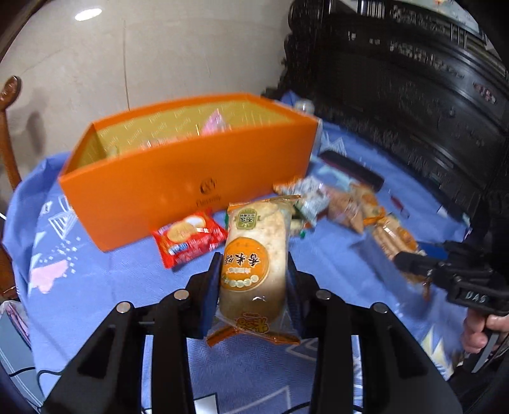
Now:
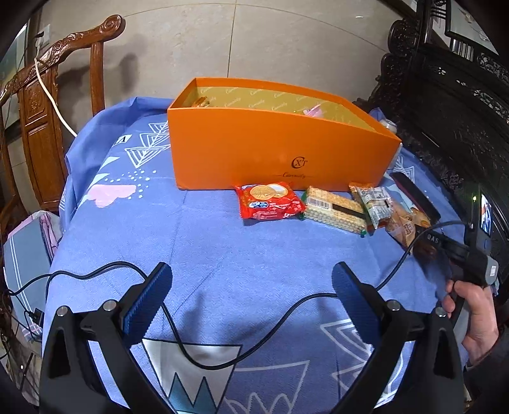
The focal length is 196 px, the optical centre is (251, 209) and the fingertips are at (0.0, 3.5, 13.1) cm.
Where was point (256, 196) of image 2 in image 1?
[174, 238]
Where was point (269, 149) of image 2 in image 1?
[174, 184]
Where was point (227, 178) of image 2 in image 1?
[143, 225]
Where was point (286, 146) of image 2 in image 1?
[190, 175]
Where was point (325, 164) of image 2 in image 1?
[239, 176]
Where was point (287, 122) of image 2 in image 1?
[184, 150]
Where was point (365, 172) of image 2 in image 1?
[287, 167]
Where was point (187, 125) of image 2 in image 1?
[85, 189]
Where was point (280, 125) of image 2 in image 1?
[177, 157]
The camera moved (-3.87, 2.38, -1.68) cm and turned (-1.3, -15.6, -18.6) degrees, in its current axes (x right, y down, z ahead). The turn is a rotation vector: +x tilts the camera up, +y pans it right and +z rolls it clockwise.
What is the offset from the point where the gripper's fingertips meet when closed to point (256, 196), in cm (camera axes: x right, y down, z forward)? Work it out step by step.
Match in image 1: (174, 238)
Lens distortion: too large to triangulate
Estimated depth ≈ 23.6 cm
Right of the camera = (x - centre x) · depth / focal length = (256 - 251) · 23.6 / 196 = 0.6 cm
Down from the camera = (y - centre y) · depth / focal length = (196 - 209) · 23.6 / 196 = -1.6 cm
Offset = (right, down, depth) - fingertips = (0.6, -1.6, 23.6) - (0.0, 3.5, 13.1) = (0.6, -5.1, 10.5) cm
Would closing now pinch that exact spot? no
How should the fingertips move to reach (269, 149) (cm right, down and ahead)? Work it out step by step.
Match in image 1: (174, 184)
Lens distortion: too large to triangulate
Estimated depth ≈ 22.7 cm
Right of the camera ≈ 2.2 cm
Down from the camera ≈ -7.2 cm
Offset = (right, down, depth) - fingertips = (2.2, -7.2, 22.7) - (0.0, 3.5, 13.1) = (2.2, -10.7, 9.6) cm
Would closing now pinch that exact spot? no
